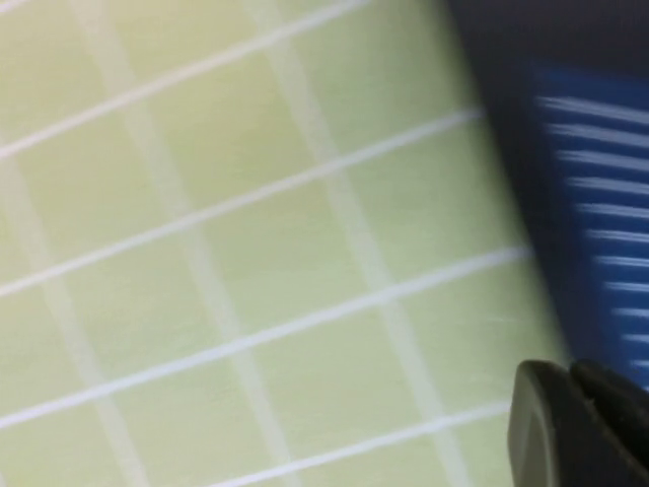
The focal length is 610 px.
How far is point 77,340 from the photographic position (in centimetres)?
21.4

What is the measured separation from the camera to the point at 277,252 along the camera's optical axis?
20.2 cm

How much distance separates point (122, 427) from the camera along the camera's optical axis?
0.212 m

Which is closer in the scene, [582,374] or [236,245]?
[582,374]

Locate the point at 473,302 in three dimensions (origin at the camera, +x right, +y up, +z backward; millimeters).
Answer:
(48, -16, -193)

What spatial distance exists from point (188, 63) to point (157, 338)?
93mm

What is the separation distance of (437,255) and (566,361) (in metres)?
0.051

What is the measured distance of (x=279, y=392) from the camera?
20.4 cm

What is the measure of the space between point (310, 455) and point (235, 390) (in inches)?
1.29

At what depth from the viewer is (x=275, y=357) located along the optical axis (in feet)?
0.668

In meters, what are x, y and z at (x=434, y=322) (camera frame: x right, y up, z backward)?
(0.036, -0.022, -0.195)

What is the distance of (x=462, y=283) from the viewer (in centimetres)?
19.3

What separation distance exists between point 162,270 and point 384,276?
7.5 cm

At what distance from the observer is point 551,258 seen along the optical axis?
0.189 meters

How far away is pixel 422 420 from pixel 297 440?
4.2 cm

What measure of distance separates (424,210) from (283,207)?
0.150 feet

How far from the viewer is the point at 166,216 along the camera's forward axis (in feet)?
0.679

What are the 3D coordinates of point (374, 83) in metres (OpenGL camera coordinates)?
(0.017, 0.053, -0.195)

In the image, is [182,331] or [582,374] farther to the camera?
[182,331]

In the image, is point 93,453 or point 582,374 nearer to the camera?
point 582,374

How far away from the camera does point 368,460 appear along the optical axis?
0.200 meters
